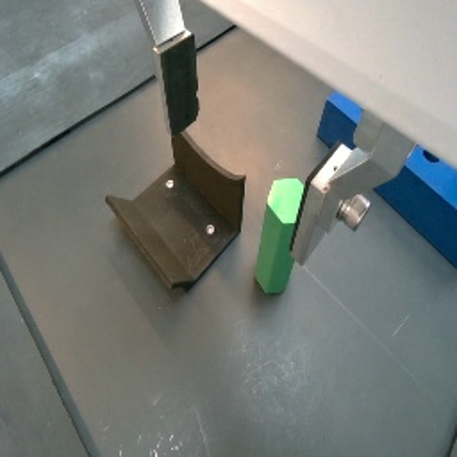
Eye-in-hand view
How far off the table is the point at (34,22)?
It's 2.4 centimetres up.
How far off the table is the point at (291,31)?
Its height is 24.3 centimetres.
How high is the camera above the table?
The camera is at 28.2 centimetres.
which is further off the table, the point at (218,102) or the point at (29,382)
The point at (29,382) is higher.
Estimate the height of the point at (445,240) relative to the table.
Its height is 1.6 centimetres.
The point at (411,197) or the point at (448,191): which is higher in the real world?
The point at (448,191) is higher.
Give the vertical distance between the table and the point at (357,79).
It's 24.3 centimetres up.
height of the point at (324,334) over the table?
It's 0.0 centimetres up.
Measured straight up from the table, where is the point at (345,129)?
Its height is 3.5 centimetres.
